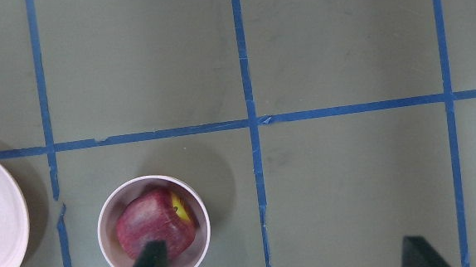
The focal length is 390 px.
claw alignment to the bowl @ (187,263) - left by 88 mm / down by 138 mm
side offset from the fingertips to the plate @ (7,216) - left by 308 mm
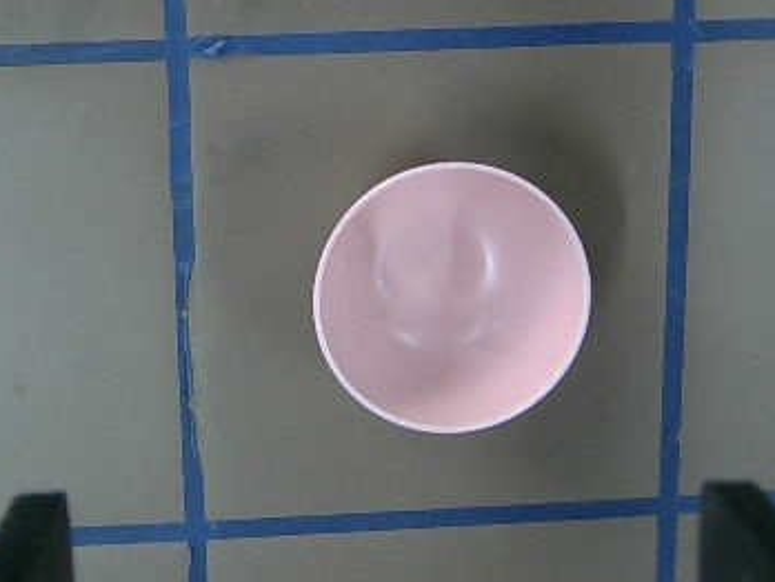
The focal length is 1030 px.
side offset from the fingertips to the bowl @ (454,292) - right by 58 mm
